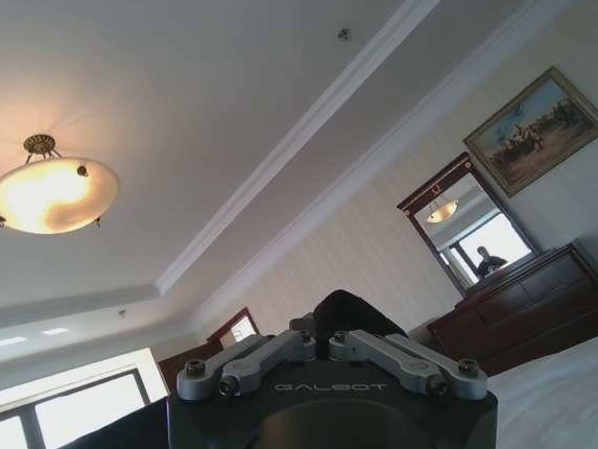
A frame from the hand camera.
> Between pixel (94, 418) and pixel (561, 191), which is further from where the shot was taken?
Pixel (94, 418) is further away.
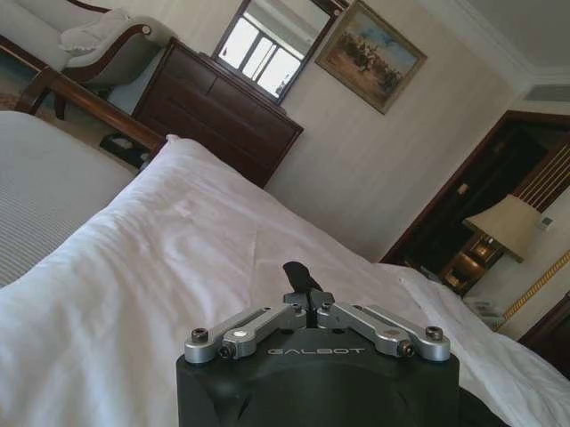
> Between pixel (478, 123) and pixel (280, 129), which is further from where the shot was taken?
Pixel (478, 123) is further away.
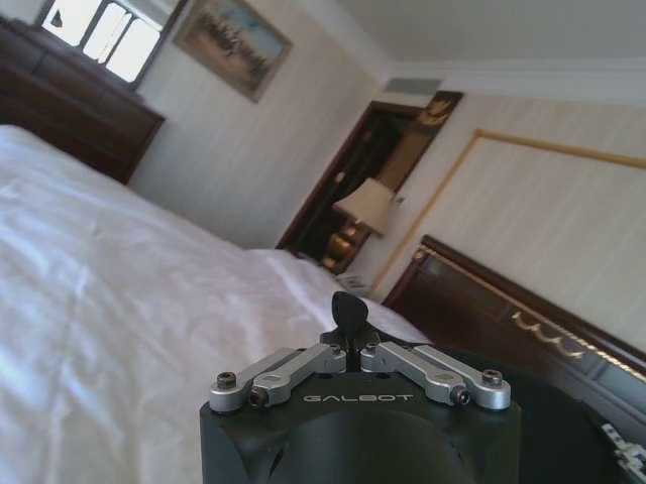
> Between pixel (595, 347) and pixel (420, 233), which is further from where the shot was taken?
Pixel (420, 233) is further away.
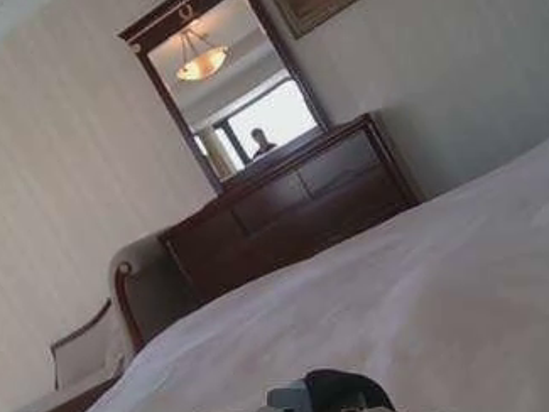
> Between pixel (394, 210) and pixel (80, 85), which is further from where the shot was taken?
Pixel (80, 85) is further away.
